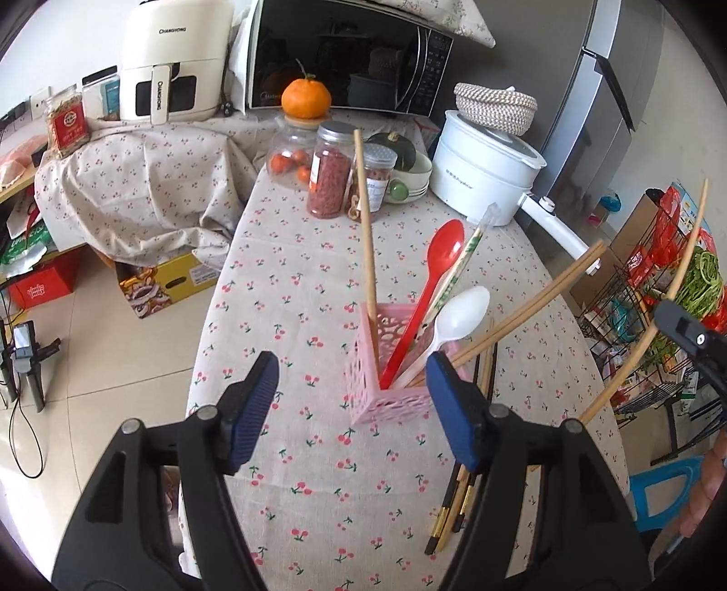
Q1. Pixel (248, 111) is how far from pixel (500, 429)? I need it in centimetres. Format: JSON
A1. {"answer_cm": 58.0}

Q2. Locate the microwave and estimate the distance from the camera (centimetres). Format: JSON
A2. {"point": [346, 59], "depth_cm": 42.1}

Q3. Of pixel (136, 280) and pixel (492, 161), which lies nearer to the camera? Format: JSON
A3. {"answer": "pixel (492, 161)"}

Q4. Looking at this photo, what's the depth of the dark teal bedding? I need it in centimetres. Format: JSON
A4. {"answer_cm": null}

